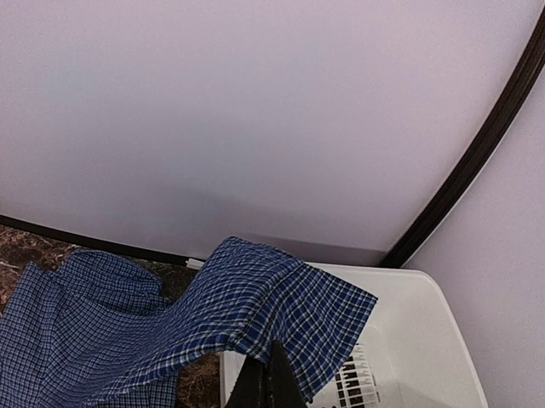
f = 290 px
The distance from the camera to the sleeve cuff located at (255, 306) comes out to 10.5 cm.
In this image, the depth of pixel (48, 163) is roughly 37.3 cm.
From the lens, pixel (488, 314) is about 34.4 cm away.
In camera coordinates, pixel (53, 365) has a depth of 27.7 cm.
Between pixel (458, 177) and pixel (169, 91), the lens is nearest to pixel (169, 91).
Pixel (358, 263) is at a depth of 59.0 cm.
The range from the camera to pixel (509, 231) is 34.1 cm.
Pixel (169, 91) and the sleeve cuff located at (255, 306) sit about 30.9 cm from each other.
